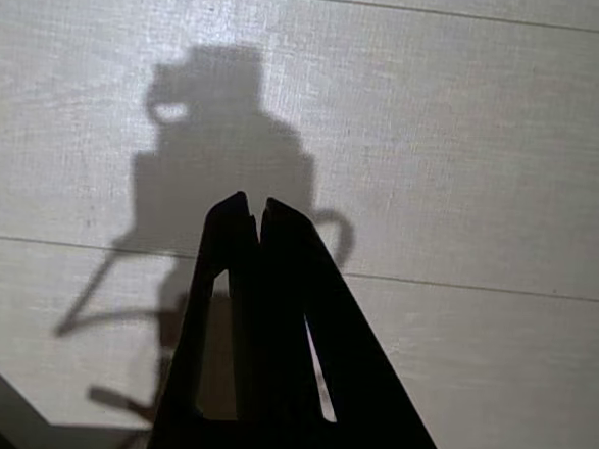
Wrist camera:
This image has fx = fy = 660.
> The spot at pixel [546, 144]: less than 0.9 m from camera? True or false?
true
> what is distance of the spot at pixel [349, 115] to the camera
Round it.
0.49 m
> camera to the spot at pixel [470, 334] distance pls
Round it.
0.53 m
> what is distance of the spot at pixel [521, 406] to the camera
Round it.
0.55 m
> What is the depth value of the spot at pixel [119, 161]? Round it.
0.47 m
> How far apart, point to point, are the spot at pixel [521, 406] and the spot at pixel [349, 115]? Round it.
0.27 m
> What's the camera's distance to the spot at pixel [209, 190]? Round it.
0.48 m
